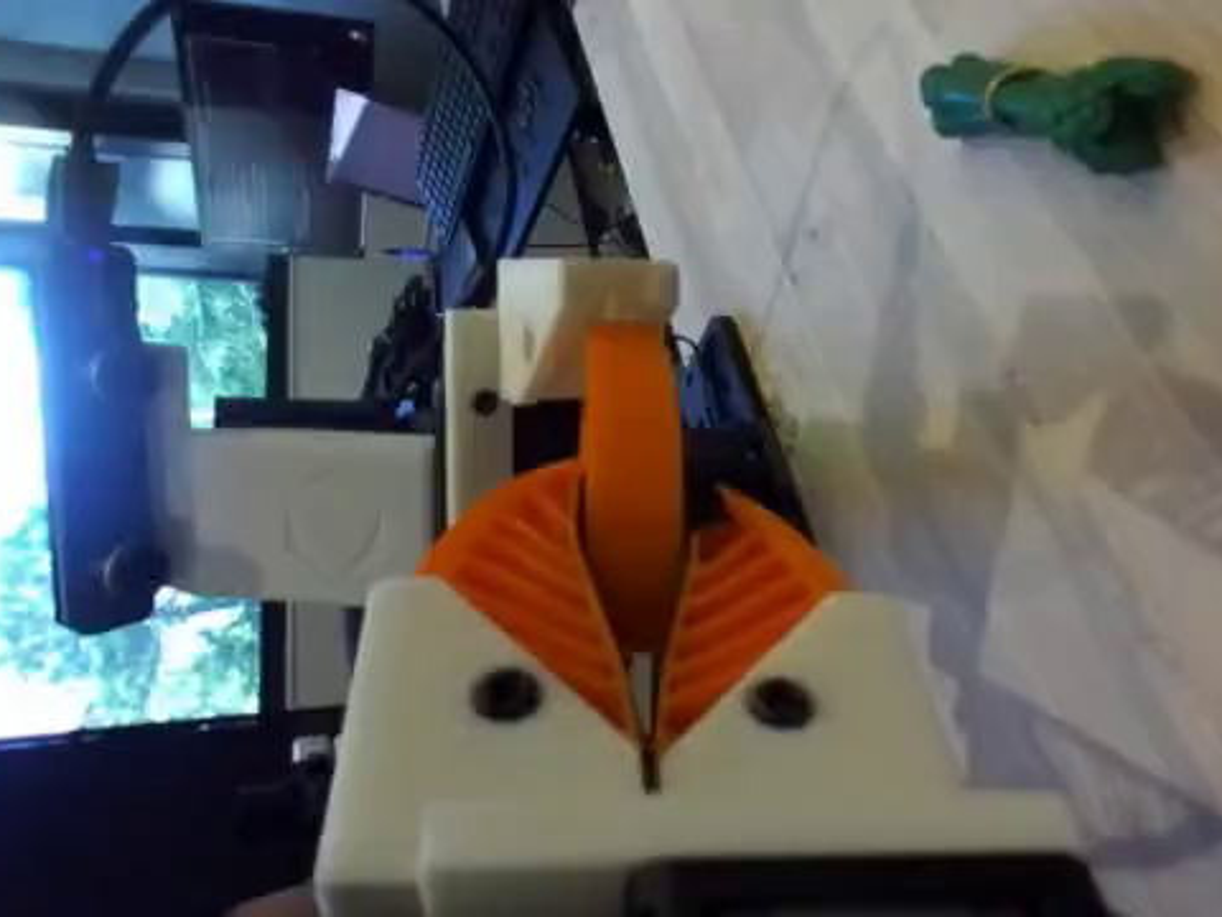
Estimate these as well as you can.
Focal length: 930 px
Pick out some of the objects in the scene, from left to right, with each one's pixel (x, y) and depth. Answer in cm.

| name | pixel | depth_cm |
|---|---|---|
| black computer monitor | [260, 87] | 185.3 |
| green bundled cloth | [1113, 115] | 26.3 |

